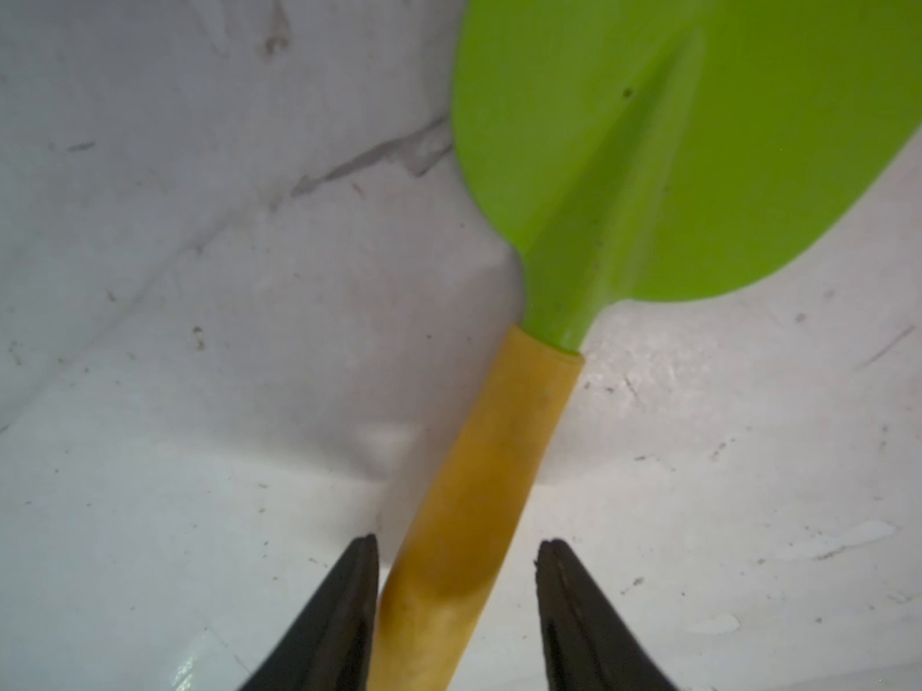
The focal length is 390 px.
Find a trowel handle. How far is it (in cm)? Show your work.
Pixel: (487, 466)
Opposite edges: (423, 500), (512, 538)
Size in pixels = sqrt((512 - 423)^2 + (538 - 500)^2) = 97 px
Physical size: about 2.1 cm
Depth = focal length * physical size / size in pixels = 390 * 2.1 / 97 = 8.4 cm
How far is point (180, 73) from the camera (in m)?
0.067
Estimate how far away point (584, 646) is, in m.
0.063
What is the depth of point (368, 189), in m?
0.075
